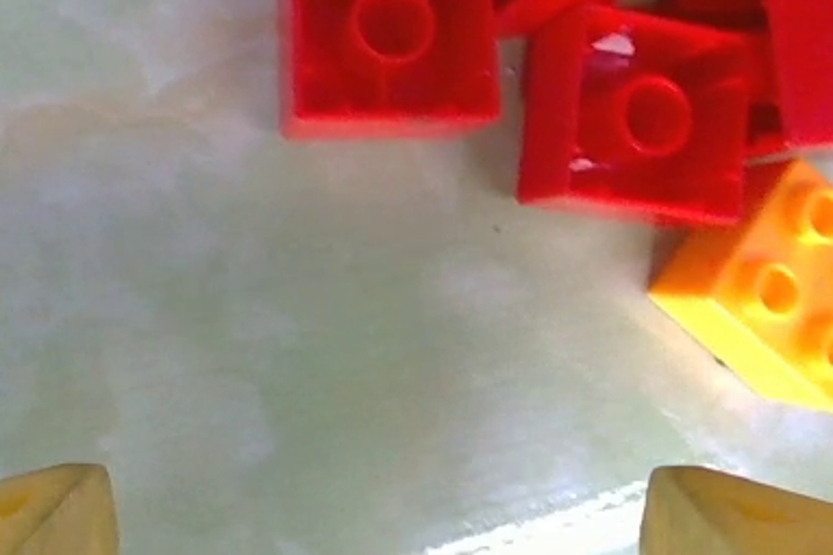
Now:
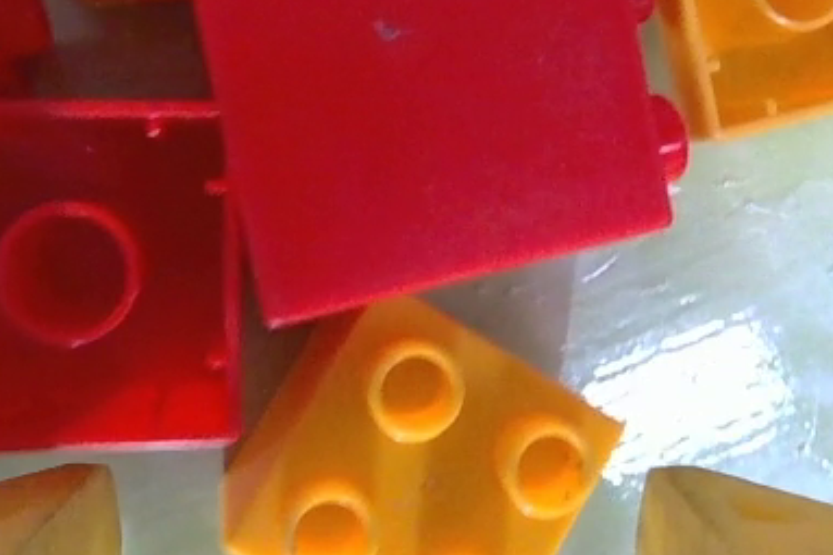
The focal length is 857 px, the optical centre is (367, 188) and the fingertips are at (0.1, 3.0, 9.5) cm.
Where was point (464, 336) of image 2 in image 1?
out of view
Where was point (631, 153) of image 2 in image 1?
out of view
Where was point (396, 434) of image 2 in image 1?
[818, 238]
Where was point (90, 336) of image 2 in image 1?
[662, 151]
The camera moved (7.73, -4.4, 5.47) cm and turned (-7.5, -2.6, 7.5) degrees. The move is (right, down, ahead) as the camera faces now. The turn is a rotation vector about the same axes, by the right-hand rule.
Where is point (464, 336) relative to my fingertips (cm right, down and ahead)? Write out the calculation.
Same point in image 1: out of view, so can't triangulate
Depth ~ 8.6 cm
Right of the camera = (x - centre x) * depth / focal length = (464 - 367) * 8.6 / 857 = 1.0 cm
Down from the camera = (y - centre y) * depth / focal length = (336 - 188) * 8.6 / 857 = 1.5 cm
Offset = (right, down, depth) - fingertips = (1.0, 1.5, 8.6) - (0.1, 3.0, 9.5) = (0.9, -1.5, -0.9) cm
Between the fingers? maybe
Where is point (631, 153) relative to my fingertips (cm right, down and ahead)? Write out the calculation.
Same point in image 1: out of view, so can't triangulate
Depth ~ 7.6 cm
Right of the camera = (x - centre x) * depth / focal length = (631 - 367) * 7.6 / 857 = 2.3 cm
Down from the camera = (y - centre y) * depth / focal length = (153 - 188) * 7.6 / 857 = -0.3 cm
Offset = (right, down, depth) - fingertips = (2.3, -0.3, 7.6) - (0.1, 3.0, 9.5) = (2.2, -3.3, -1.9) cm
Between the fingers? no
